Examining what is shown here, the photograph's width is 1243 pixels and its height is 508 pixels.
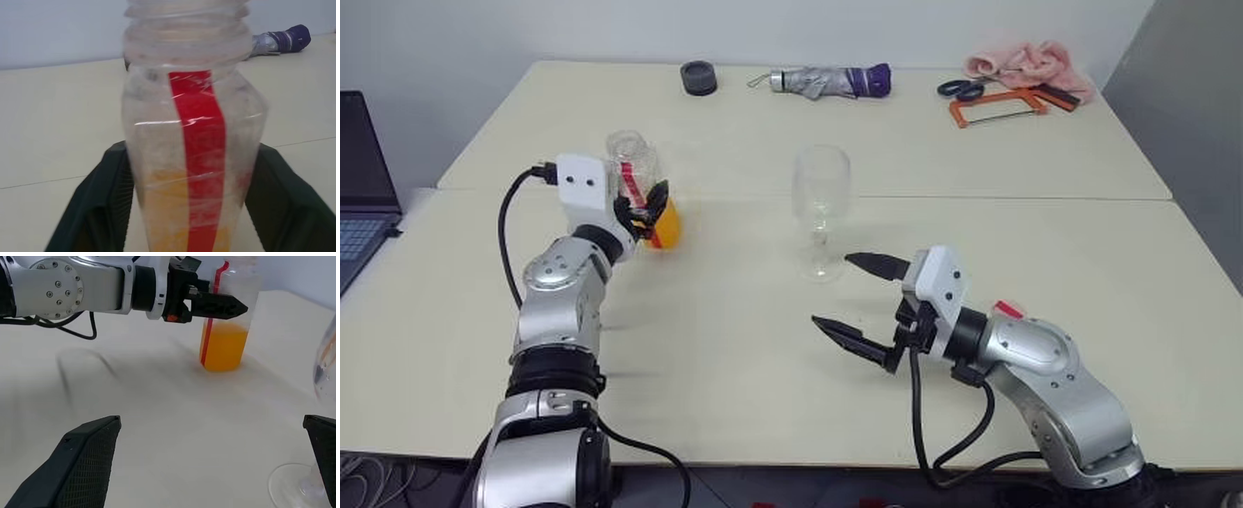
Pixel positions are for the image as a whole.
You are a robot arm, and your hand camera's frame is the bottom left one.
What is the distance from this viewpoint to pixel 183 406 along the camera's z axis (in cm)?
31.4

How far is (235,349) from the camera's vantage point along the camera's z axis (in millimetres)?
378

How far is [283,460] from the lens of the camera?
0.25 m

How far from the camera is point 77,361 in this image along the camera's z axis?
1.275 ft

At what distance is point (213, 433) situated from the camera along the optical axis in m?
0.28

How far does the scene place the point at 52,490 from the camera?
58 millimetres

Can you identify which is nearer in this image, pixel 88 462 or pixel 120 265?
pixel 88 462

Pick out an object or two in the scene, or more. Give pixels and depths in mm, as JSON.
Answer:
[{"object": "drink", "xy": [224, 349], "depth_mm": 371}]

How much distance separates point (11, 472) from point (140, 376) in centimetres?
18.5

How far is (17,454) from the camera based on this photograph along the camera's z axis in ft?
0.80

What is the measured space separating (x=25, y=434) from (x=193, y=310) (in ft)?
0.72

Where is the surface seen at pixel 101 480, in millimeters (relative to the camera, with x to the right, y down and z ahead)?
(-20, 30, 82)

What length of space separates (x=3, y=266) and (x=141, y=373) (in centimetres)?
18.6

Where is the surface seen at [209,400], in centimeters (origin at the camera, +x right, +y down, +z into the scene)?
(5.1, 2.2, 32.8)

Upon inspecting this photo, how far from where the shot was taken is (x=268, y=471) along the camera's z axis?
9.40 inches

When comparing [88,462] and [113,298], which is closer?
[88,462]

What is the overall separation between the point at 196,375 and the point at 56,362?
0.19 m

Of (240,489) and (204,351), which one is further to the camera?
(204,351)
